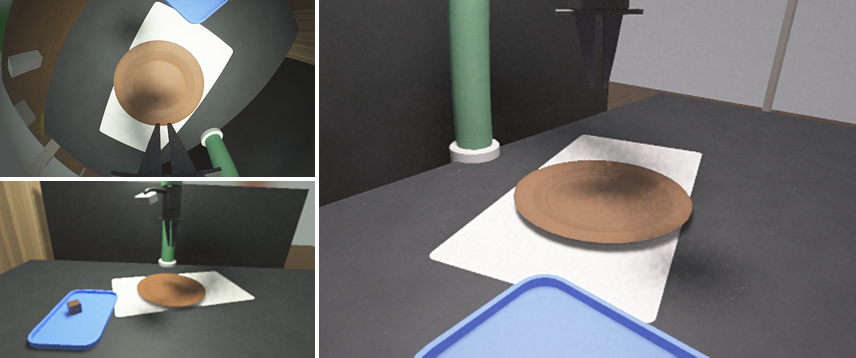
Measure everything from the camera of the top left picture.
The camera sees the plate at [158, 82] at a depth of 13 inches.
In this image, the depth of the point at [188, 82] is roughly 12 inches.
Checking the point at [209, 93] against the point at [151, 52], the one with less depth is the point at [151, 52].
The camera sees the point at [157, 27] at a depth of 11 inches.
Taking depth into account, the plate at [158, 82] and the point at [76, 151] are 26 inches apart.
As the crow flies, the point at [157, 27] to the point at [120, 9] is 5 inches.
